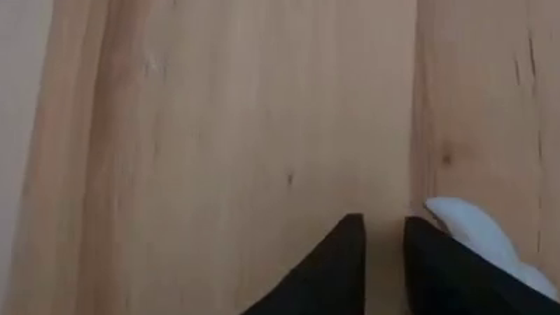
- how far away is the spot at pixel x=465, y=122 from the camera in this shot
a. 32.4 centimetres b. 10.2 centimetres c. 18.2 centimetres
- b
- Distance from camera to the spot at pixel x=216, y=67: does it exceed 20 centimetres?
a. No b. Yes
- a
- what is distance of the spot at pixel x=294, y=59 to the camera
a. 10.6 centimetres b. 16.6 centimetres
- a
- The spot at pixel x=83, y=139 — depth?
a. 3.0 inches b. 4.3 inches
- b
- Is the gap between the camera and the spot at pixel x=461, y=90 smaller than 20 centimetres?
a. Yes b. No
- a
